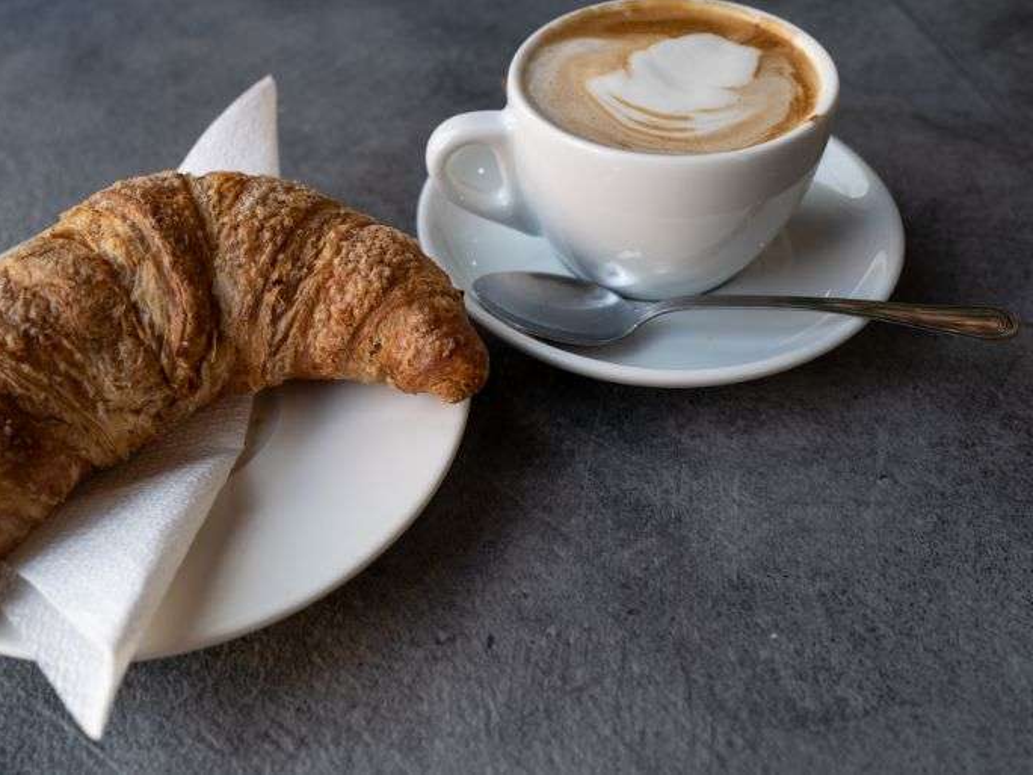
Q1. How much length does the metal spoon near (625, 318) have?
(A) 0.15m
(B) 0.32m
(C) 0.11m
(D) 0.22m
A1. A

